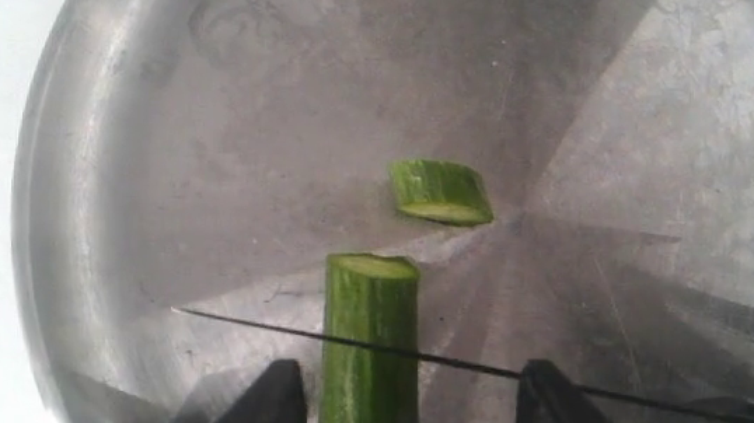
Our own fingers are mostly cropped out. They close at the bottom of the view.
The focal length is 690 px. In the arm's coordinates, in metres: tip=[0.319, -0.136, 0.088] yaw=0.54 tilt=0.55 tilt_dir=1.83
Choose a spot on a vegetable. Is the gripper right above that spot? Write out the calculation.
Vegetable: at (436, 191)
Going straight down, the gripper lands at: (381, 393)
Error right in the image ≈ 0.016 m
Error up in the image ≈ 0.050 m
Image right, in the arm's axes = (cos(yaw), sin(yaw)) = (cos(0.54), sin(0.54)) = (0.858, 0.514)
Image up, in the arm's axes = (-sin(yaw), cos(yaw)) = (-0.514, 0.858)
Move = error right · image right + error up · image up = 0.016 · (0.858, 0.514) + 0.050 · (-0.514, 0.858) = (-0.012, 0.051) m
Goal = tip + move = (0.319, -0.136) + (-0.012, 0.051) = (0.307, -0.085) m
Distance to move = √((-0.012)² + 0.051²) = 0.052 m
Lined up (within 0.02 m)? 0.052 ≥ 0.02, so no
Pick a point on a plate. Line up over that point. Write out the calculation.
Plate: at (641, 83)
Going straight down, the gripper lands at: (381, 393)
Error right in the image ≈ 0.085 m
Error up in the image ≈ 0.090 m
Image right, in the arm's axes = (cos(yaw), sin(yaw)) = (cos(0.54), sin(0.54)) = (0.858, 0.514)
Image up, in the arm's axes = (-sin(yaw), cos(yaw)) = (-0.514, 0.858)
Move = error right · image right + error up · image up = 0.085 · (0.858, 0.514) + 0.090 · (-0.514, 0.858) = (0.027, 0.121) m
Goal = tip + move = (0.319, -0.136) + (0.027, 0.121) = (0.346, -0.015) m
Distance to move = √(0.027² + 0.121²) = 0.124 m
Lined up already (within 0.02 m)? 0.124 ≥ 0.02, so no
